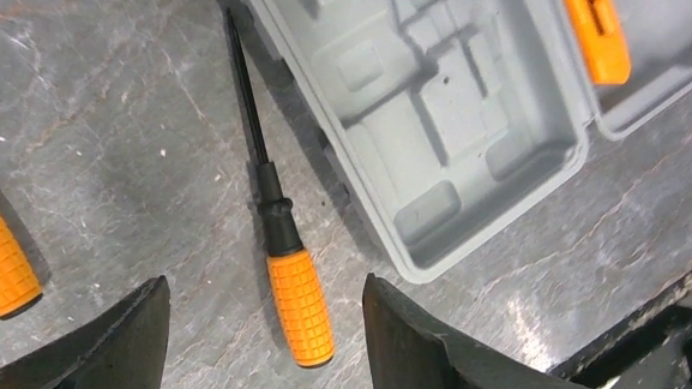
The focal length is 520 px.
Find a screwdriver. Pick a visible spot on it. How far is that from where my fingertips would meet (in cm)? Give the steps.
Where the fingertips would meet: pixel (266, 290), depth ≈ 14.9 cm
Screwdriver: pixel (298, 295), depth ≈ 22.9 cm
Forward = object depth - fingertip depth = 22.9 - 14.9 = 8.0 cm
Right of the fingertips ≈ 1.3 cm
Down from the fingertips ≈ 1.3 cm
Distance = √(forward² + right² + down²) = √(8.0² + 1.3² + 1.3²) = 8.2 cm
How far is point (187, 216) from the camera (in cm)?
23.0
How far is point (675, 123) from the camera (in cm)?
30.5
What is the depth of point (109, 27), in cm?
20.8
